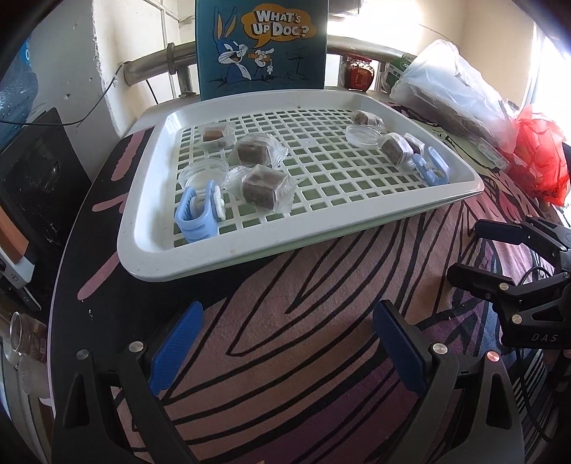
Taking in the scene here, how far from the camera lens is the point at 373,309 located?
0.12 meters

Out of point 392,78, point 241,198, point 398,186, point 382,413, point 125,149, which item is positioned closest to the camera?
point 382,413

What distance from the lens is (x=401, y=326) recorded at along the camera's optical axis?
8.2 centimetres

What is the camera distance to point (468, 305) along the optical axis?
0.374 feet

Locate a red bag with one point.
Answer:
[542, 157]

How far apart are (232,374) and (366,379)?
7.0 cm

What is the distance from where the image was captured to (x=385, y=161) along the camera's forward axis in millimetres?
195

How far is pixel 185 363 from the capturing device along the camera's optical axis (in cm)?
9.5

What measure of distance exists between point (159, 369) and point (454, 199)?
208mm

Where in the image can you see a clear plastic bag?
(453, 86)

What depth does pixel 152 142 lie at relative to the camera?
0.17 metres

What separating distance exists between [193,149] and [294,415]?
0.24 metres

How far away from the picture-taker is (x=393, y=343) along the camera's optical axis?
83mm

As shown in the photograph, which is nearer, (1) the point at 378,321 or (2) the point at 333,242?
(1) the point at 378,321

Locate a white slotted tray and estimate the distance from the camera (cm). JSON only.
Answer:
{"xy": [250, 250], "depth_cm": 9.7}

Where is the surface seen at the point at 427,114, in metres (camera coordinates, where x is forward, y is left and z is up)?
(0.340, -0.300, 0.267)

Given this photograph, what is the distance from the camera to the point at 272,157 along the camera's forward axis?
16.8 cm

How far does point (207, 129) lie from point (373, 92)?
49.2 cm

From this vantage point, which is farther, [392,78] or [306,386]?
[392,78]

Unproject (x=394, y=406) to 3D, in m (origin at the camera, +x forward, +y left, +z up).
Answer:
(0.081, -0.057, -0.089)
